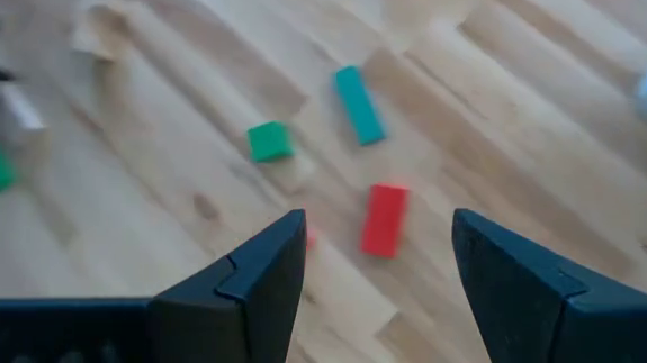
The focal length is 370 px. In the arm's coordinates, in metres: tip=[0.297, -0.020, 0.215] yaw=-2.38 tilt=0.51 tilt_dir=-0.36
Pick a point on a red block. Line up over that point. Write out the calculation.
Red block: at (388, 196)
Going straight down, the gripper lands at: (420, 206)
Error right in the image: about -0.027 m
Error up in the image: about 0.009 m
Image right, in the arm's axes = (cos(yaw), sin(yaw)) = (cos(-2.38), sin(-2.38)) = (-0.724, -0.690)
Image up, in the arm's axes = (-sin(yaw), cos(yaw)) = (0.690, -0.724)
Move = error right * image right + error up * image up = -0.027 * (-0.724, -0.690) + 0.009 * (0.690, -0.724) = (0.026, 0.012) m
Target = tip + move = (0.297, -0.020) + (0.026, 0.012) = (0.323, -0.008) m
Length of the move = sqrt(0.026^2 + 0.012^2) = 0.029 m
Lined up already (within 0.02 m)? 0.029 >= 0.02, so no
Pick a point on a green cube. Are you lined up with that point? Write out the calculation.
Green cube: at (270, 144)
Going straight down, the gripper lands at: (420, 206)
Error right in the image: about -0.131 m
Error up in the image: about 0.056 m
Image right, in the arm's axes = (cos(yaw), sin(yaw)) = (cos(-2.38), sin(-2.38)) = (-0.724, -0.690)
Image up, in the arm's axes = (-sin(yaw), cos(yaw)) = (0.690, -0.724)
Move = error right * image right + error up * image up = -0.131 * (-0.724, -0.690) + 0.056 * (0.690, -0.724) = (0.133, 0.050) m
Target = tip + move = (0.297, -0.020) + (0.133, 0.050) = (0.430, 0.030) m
Length of the move = sqrt(0.133^2 + 0.050^2) = 0.142 m
Lined up (within 0.02 m)? 0.142 >= 0.02, so no
